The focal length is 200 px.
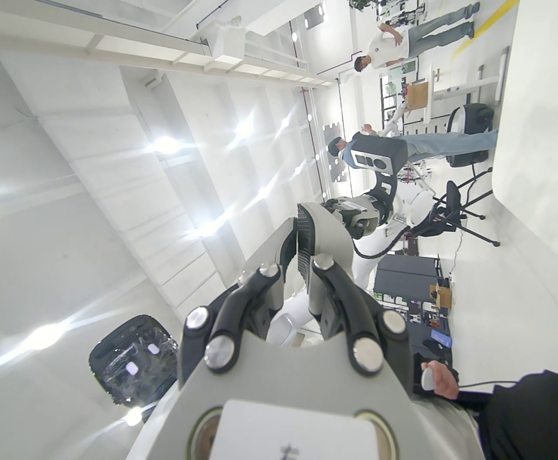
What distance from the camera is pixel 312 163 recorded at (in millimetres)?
6070

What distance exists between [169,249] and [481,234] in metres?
4.283

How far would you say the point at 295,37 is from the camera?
5.186m

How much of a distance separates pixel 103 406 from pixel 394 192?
4.204m

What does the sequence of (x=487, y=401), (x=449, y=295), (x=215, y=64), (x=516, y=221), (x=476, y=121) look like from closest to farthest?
(x=487, y=401) → (x=516, y=221) → (x=476, y=121) → (x=215, y=64) → (x=449, y=295)

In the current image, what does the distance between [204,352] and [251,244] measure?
14.487 feet

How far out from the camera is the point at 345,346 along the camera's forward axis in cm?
6.0

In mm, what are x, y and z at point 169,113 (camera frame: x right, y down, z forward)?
(-2060, -1656, 3172)

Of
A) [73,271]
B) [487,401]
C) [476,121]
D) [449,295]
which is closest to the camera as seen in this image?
[487,401]

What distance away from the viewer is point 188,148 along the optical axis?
333.4 cm

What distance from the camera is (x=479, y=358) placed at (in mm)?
2465

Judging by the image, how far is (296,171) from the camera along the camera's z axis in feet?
17.940

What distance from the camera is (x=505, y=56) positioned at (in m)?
1.730

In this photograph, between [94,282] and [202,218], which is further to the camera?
[202,218]

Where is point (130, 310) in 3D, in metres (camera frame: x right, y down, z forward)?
(-2.386, 1.379, 2.801)

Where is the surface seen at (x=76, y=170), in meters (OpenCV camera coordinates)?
(-2.426, -0.498, 2.149)

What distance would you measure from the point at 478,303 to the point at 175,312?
4476 mm

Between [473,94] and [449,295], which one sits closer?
[473,94]

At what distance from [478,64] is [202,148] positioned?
4.050 metres

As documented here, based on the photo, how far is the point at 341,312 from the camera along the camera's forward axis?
70mm

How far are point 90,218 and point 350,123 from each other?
6395 millimetres

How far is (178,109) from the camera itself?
10.170 ft
